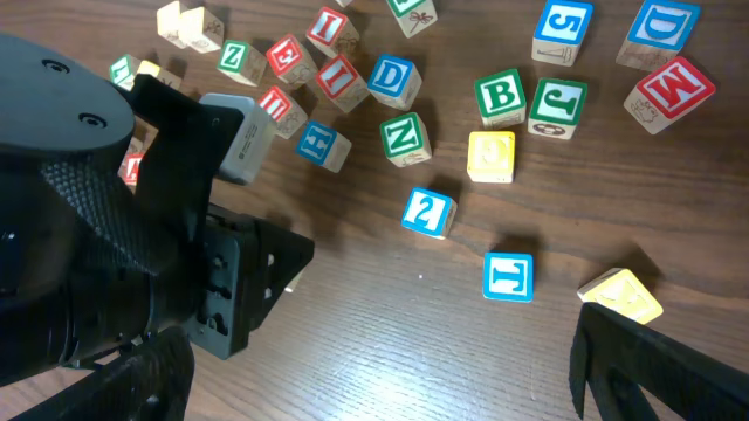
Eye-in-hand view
To group a napkin with the yellow cube at <617, 291>, which side of the photo, left or right, should it be placed on? Answer in JSON.
Answer:
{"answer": "right"}
With a barrier placed midway between the blue-edged cube at <508, 267> and the blue-faced cube at <323, 146>, which side of it in the image, left or right, would the arm reach to grab the blue-edged cube at <508, 267>? Answer in JSON.
Answer:
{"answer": "right"}
A curtain drawn across the picture starting from the left side would cover which first, the blue-faced cube at <323, 146> or the yellow cube at <617, 291>? Answer in JSON.
Answer:
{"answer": "the blue-faced cube"}
If the photo were flipped upside down, which of the yellow cube at <617, 291> or the blue-faced cube at <323, 146> would end up nearer the bottom edge? Answer in JSON.
Answer:
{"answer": "the blue-faced cube"}
If the blue-edged cube at <508, 267> were pushed to the right in the image, would it end up nearer the photo's centre? Answer in JSON.
Answer:
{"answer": "no"}
